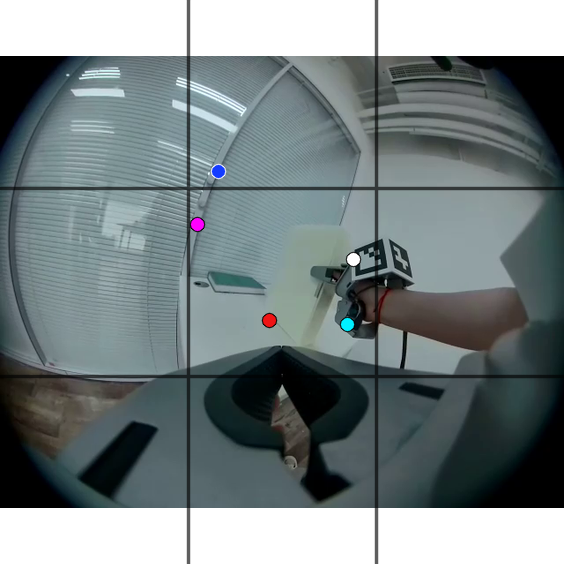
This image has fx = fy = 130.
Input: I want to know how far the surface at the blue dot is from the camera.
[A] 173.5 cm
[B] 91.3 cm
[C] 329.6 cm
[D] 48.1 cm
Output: [D] 48.1 cm
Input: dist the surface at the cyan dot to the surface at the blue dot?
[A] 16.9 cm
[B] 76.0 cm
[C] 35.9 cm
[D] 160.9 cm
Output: [B] 76.0 cm
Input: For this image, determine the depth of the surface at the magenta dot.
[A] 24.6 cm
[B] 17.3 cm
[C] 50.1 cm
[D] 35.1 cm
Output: [C] 50.1 cm
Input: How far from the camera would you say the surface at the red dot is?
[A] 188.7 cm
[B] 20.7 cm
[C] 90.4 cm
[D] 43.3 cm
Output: [D] 43.3 cm
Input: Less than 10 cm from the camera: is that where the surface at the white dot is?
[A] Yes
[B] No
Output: [B] No
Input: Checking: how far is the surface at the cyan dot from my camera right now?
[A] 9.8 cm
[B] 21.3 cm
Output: [B] 21.3 cm
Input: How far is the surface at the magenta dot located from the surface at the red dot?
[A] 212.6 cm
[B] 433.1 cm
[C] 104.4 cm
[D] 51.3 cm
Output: [D] 51.3 cm
